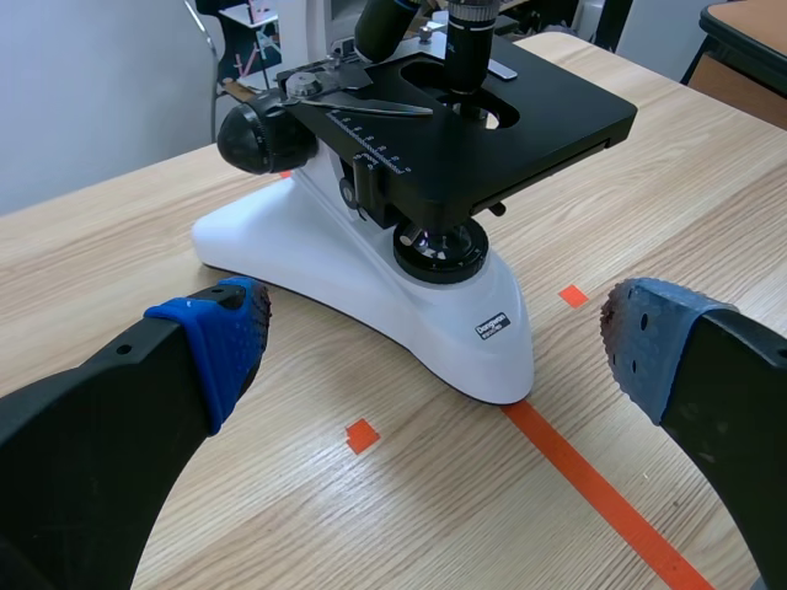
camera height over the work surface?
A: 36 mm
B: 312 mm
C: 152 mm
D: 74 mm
B
